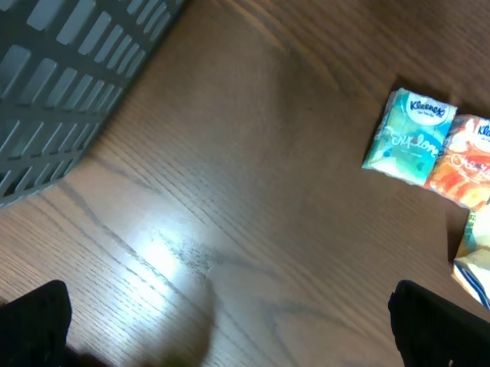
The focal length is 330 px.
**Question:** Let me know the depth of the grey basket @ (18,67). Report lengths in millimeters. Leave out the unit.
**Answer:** 152

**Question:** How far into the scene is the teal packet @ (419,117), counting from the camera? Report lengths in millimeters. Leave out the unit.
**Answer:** 281

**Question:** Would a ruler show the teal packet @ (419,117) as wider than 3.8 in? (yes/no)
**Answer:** no

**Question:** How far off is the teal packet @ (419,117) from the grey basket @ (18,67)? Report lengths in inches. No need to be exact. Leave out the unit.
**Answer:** 11

